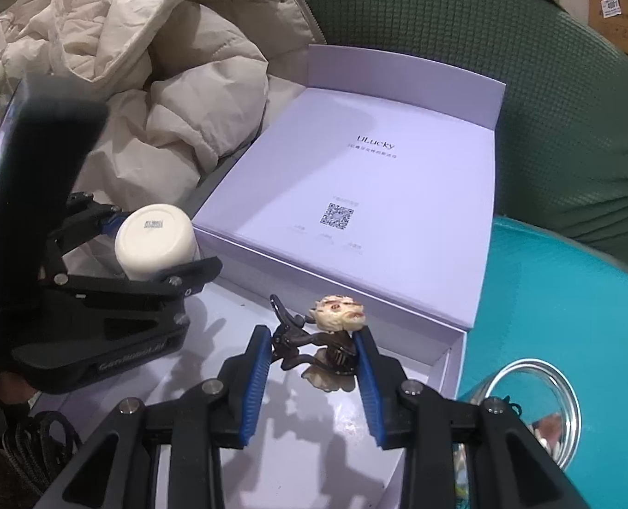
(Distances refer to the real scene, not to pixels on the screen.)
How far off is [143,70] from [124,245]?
231 millimetres

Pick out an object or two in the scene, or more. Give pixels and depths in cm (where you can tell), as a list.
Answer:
- jar (154, 240): 14.5 cm
- teal cover (566, 290)
- green sofa (566, 92)
- small dark hair clip (336, 346): 10.8 cm

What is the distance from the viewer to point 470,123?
9.66 inches

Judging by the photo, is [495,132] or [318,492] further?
[495,132]

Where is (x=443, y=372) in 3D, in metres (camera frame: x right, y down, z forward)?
(0.083, 0.075, 0.157)

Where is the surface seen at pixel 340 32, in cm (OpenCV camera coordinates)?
(3.2, -25.8, 25.4)

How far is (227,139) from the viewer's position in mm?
231

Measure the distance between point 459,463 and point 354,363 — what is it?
0.070 meters

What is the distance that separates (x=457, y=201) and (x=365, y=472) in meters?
0.204

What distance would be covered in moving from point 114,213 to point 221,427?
0.159 meters

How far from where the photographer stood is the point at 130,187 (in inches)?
7.57

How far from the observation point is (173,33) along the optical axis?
0.210 m

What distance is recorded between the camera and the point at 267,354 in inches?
4.06

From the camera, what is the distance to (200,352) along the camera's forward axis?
0.198 metres

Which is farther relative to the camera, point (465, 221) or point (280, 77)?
point (280, 77)

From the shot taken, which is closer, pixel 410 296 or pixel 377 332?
pixel 410 296

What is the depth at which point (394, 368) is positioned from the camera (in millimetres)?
85

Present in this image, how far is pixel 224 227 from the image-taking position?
0.690ft
